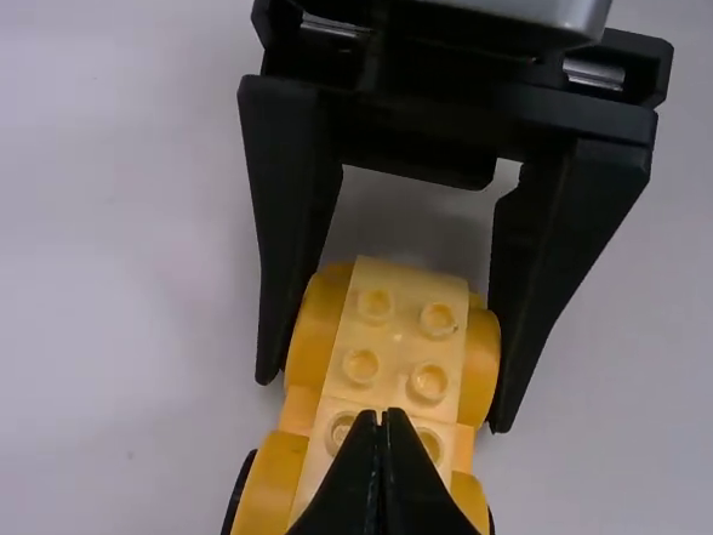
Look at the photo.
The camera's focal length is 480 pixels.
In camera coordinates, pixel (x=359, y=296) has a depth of 12 cm.
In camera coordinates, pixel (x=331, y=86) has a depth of 10 cm.
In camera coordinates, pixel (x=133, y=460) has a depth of 13 cm.
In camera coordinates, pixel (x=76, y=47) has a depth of 21 cm.
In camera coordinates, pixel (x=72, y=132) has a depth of 19 cm.
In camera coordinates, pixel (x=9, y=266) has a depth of 16 cm.
